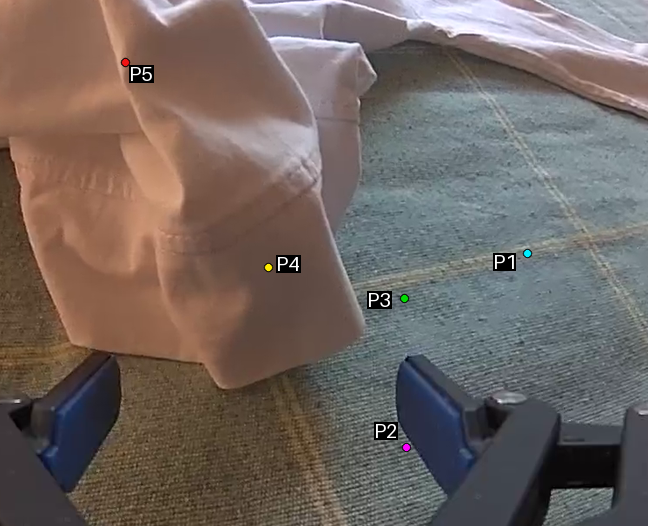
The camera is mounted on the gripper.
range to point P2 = 20cm
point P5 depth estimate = 15cm
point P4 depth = 17cm
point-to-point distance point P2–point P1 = 11cm
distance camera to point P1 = 27cm
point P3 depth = 24cm
